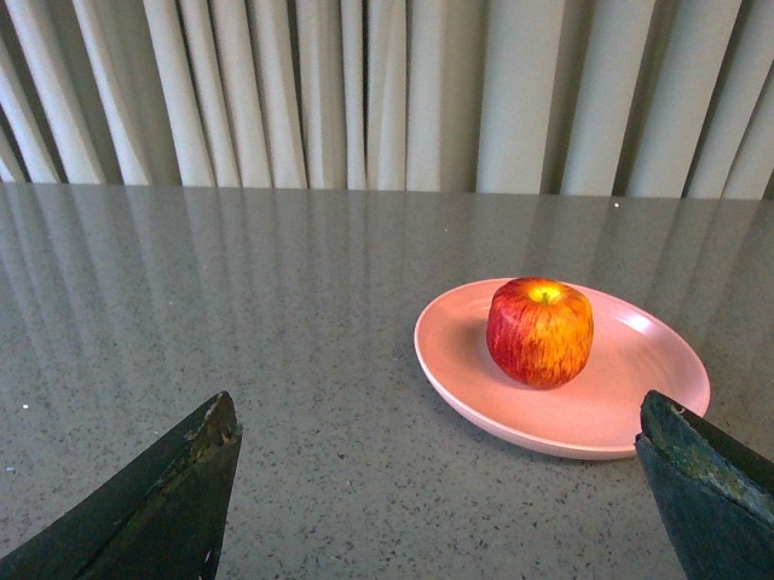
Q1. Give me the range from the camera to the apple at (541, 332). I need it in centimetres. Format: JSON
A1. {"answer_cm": 29.6}

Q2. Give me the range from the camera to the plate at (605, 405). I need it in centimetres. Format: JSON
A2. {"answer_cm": 31.9}

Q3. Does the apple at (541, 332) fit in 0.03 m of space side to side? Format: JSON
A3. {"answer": false}

